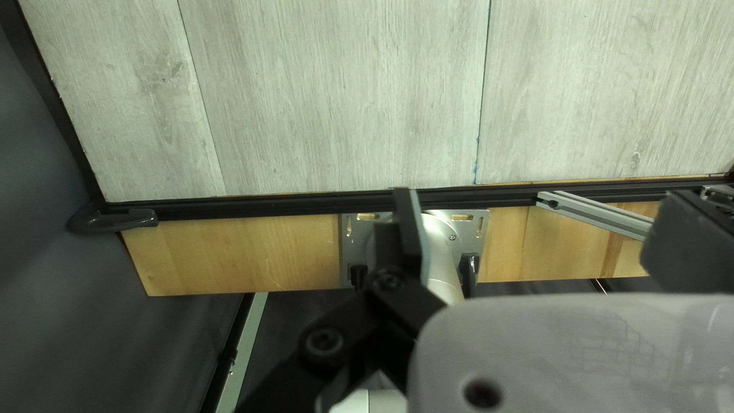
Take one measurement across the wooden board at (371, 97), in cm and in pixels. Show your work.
Actual span ≈ 30.4 cm
Opposite edges: (203, 97), (481, 97)
Span in the image = 481 - 203 = 278 px
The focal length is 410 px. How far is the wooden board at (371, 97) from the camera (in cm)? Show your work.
Depth = focal length · actual span / span in the image = 410 · 30.4 / 278 = 44.8 cm
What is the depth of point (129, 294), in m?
0.568
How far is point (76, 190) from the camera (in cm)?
51.5
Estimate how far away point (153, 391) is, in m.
0.567
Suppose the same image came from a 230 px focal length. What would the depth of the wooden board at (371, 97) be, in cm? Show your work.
Depth = focal length · actual span / span in the image = 230 · 30.4 / 278 = 25.2 cm
